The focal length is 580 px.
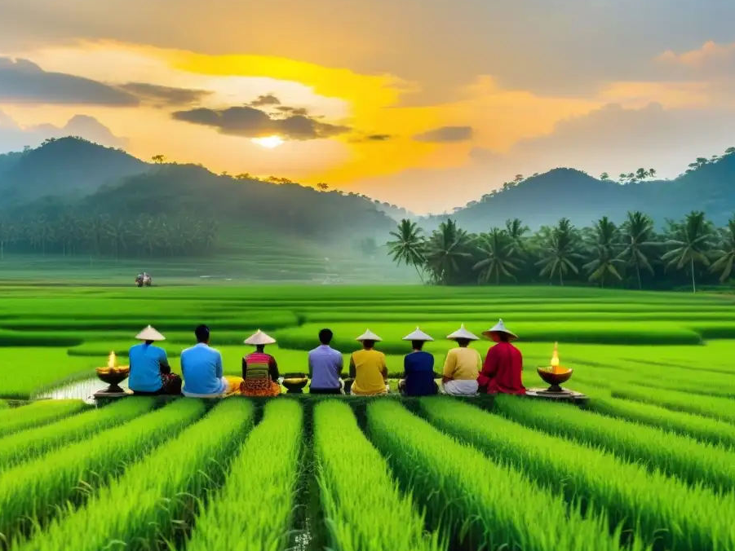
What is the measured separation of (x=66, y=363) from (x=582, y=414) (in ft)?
53.1

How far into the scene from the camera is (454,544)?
5.54 meters

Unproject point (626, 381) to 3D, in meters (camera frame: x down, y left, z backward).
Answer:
(2.78, -6.76, -15.31)

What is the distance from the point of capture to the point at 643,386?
1429cm

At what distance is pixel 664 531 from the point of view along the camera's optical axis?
4.80m

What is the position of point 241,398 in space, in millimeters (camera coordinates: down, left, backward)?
(2429, 2471, -11380)

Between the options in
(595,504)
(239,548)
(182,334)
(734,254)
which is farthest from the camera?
(734,254)

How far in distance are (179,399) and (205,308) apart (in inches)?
1036

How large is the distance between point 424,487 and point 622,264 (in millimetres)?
76956

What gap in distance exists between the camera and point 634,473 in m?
5.95

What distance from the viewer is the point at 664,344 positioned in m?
27.5

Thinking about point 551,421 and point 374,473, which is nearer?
point 374,473

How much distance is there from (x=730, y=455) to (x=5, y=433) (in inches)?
397

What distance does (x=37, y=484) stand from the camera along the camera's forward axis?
18.2ft

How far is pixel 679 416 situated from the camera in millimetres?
10157

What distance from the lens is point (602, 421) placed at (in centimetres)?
928

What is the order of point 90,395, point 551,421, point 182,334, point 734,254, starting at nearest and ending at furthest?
point 551,421
point 90,395
point 182,334
point 734,254

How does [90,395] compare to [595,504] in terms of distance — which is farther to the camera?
[90,395]

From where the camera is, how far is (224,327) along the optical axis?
28898 mm

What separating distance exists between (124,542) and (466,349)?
8811 millimetres

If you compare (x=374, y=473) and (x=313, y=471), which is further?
(x=313, y=471)

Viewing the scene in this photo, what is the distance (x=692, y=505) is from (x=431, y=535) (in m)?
2.16

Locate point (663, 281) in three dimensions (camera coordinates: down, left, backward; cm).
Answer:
(83, -3958, -7842)
